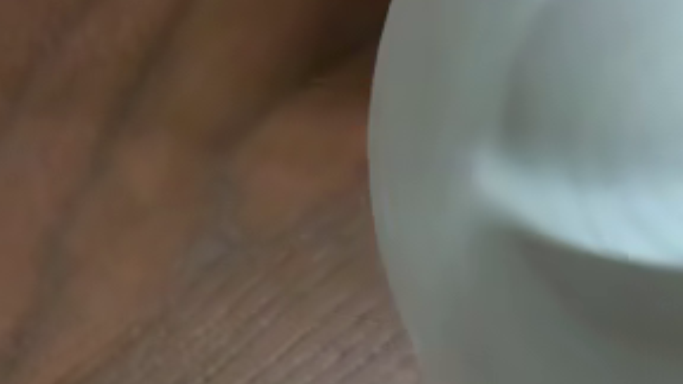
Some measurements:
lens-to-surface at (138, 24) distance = 15 cm
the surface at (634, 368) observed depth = 14 cm
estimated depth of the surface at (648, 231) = 14 cm
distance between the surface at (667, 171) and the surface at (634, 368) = 4 cm
